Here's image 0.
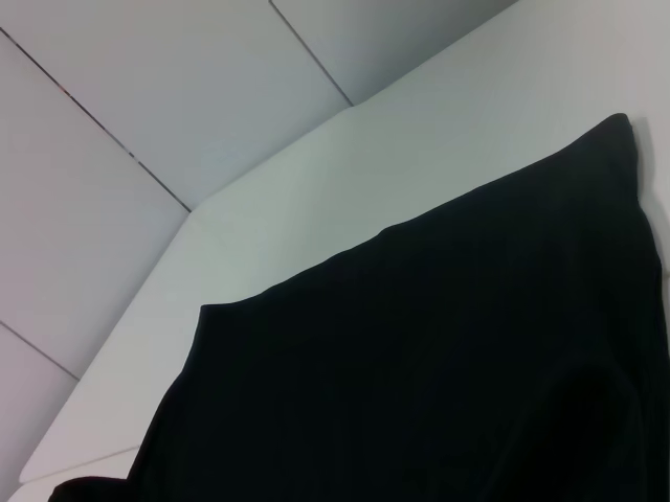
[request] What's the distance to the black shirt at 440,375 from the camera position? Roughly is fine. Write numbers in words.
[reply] sixteen inches
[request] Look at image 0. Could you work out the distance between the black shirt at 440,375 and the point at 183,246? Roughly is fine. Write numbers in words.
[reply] thirty inches
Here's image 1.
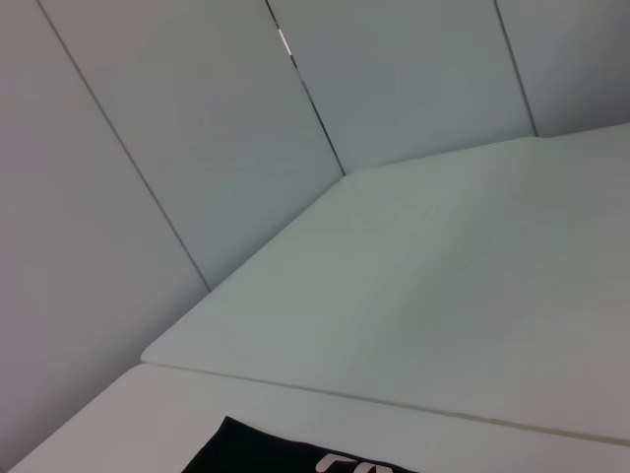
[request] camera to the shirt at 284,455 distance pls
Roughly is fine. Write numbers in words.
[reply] twenty-one inches
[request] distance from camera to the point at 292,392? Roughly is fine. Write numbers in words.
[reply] twenty-five inches
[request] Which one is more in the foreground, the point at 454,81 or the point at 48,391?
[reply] the point at 48,391
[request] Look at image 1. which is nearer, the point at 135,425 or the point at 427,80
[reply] the point at 135,425
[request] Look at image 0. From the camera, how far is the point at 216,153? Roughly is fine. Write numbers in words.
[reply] forty-four inches
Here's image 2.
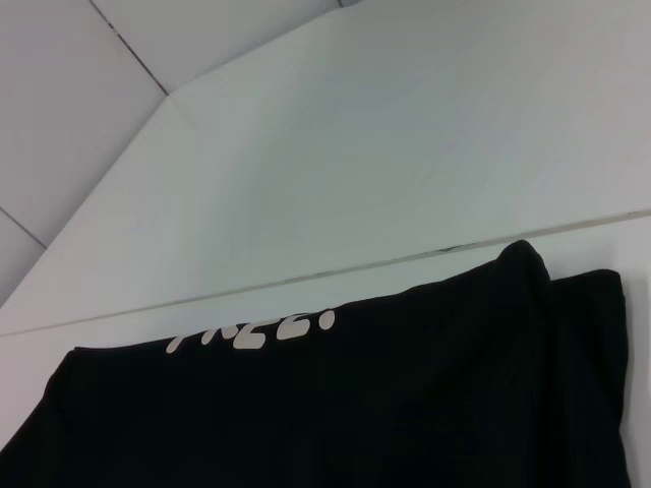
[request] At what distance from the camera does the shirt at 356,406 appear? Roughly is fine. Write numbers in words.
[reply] fourteen inches
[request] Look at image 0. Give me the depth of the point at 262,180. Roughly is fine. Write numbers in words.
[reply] forty-one inches
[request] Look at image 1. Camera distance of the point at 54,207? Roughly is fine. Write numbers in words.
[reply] thirty-three inches
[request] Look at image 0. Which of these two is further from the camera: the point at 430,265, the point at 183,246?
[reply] the point at 183,246
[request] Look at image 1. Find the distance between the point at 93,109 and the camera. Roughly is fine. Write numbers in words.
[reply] thirty-four inches
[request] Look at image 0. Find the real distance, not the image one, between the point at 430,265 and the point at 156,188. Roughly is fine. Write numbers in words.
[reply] thirty-one inches
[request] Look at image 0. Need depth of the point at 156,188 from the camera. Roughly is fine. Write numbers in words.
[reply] forty-six inches
